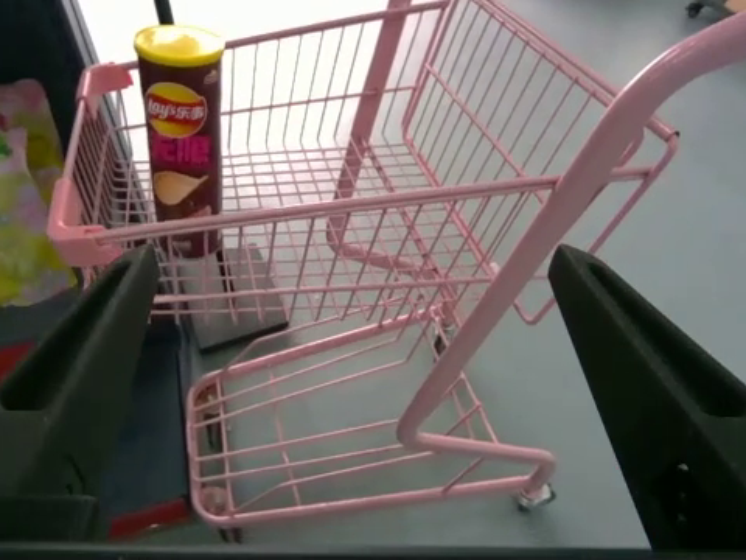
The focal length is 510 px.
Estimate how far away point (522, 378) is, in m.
1.188
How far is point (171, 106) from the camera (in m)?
0.405
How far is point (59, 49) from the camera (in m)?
0.626
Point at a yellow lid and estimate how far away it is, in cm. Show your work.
Position in the image: (170, 45)
Edges: (135, 45), (224, 45)
Size in pixels = 224 − 135 = 89 px
Physical size ≈ 6.6 cm
Depth = focal length × physical size / size in pixels = 510 × 6.6 / 89 = 37.8 cm
